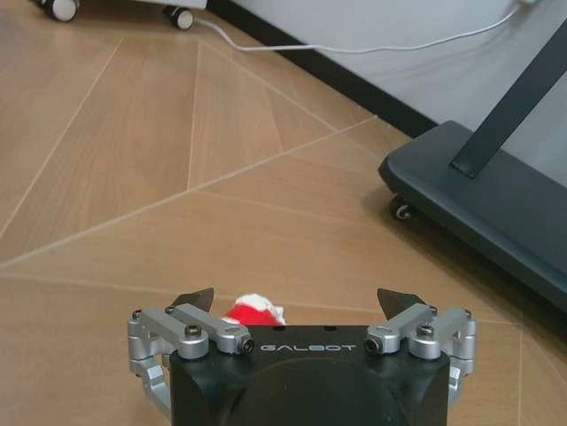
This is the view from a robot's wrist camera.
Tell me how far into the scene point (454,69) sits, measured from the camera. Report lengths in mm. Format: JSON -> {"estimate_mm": 756}
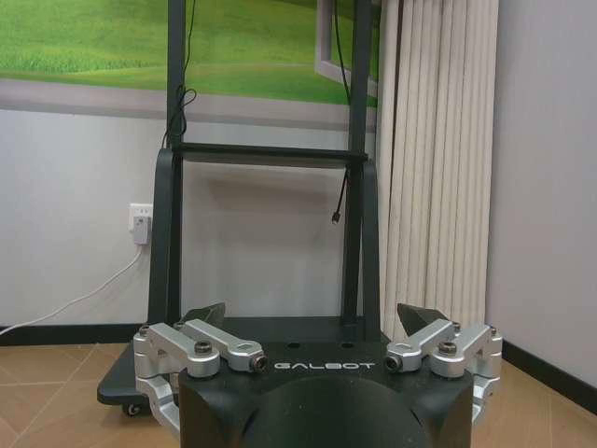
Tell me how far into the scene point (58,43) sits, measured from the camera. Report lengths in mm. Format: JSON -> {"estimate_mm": 1041}
